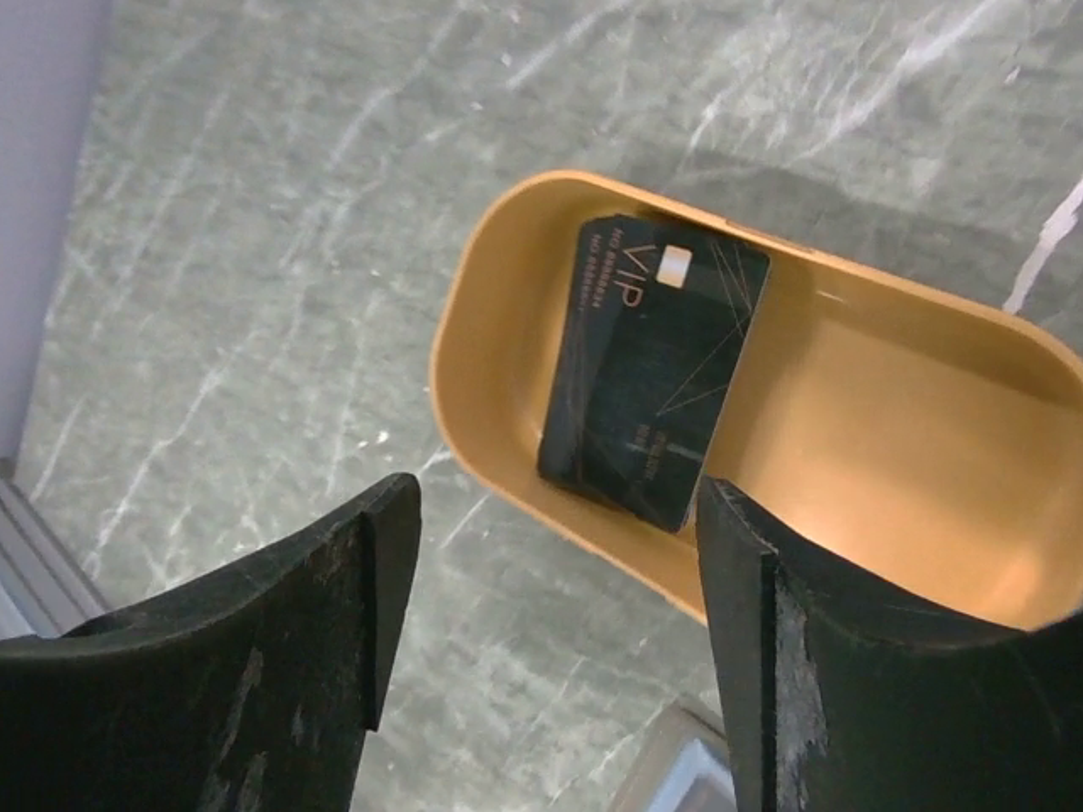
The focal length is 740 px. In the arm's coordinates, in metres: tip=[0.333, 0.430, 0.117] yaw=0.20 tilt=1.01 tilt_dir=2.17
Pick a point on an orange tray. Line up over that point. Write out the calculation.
Orange tray: pixel (923, 432)
Where the gripper would land: (733, 466)
Gap right in the image ≈ 0.055 m
Gap up in the image ≈ 0.011 m
Image right, in the arm's axes = (cos(yaw), sin(yaw)) = (cos(0.20), sin(0.20)) = (0.980, 0.199)
Image up, in the arm's axes = (-sin(yaw), cos(yaw)) = (-0.199, 0.980)
Move = gap right × image right + gap up × image up = 0.055 × (0.980, 0.199) + 0.011 × (-0.199, 0.980) = (0.052, 0.022) m
Target = tip + move = (0.333, 0.430) + (0.052, 0.022) = (0.385, 0.452) m
Distance to move = √(0.052² + 0.022²) = 0.056 m
Lined up before moving (within 0.02 m)? 0.056 ≥ 0.02, so no
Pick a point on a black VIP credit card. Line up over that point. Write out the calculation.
Black VIP credit card: pixel (669, 279)
Where the gripper would land: (733, 466)
Gap right in the image ≈ -0.009 m
Gap up in the image ≈ 0.056 m
Image right, in the arm's axes = (cos(yaw), sin(yaw)) = (cos(0.20), sin(0.20)) = (0.980, 0.199)
Image up, in the arm's axes = (-sin(yaw), cos(yaw)) = (-0.199, 0.980)
Move = gap right × image right + gap up × image up = -0.009 × (0.980, 0.199) + 0.056 × (-0.199, 0.980) = (-0.020, 0.053) m
Target = tip + move = (0.333, 0.430) + (-0.020, 0.053) = (0.313, 0.483) m
Distance to move = √((-0.020)² + 0.053²) = 0.057 m
Lined up before moving (within 0.02 m)? 0.057 ≥ 0.02, so no
